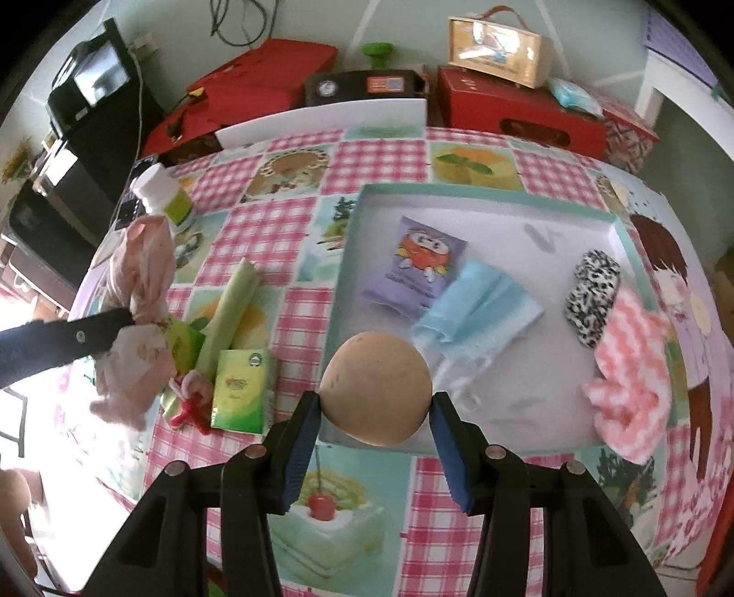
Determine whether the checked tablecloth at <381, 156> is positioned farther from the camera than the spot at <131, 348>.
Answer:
yes
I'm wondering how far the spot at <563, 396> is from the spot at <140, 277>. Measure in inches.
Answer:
approximately 10.6in
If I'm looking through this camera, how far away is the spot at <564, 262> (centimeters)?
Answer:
approximately 22.1cm
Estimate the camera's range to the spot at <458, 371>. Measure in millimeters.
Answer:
approximately 171mm
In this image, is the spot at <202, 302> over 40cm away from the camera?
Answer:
no
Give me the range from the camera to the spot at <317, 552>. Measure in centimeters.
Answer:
approximately 14.6cm
